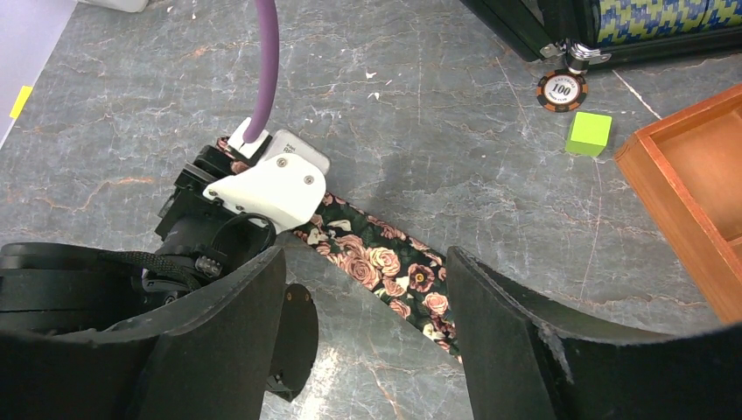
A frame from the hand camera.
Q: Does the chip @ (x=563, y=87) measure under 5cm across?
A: yes
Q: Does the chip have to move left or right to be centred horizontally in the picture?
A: left
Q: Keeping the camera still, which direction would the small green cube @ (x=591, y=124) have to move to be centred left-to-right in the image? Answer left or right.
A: left
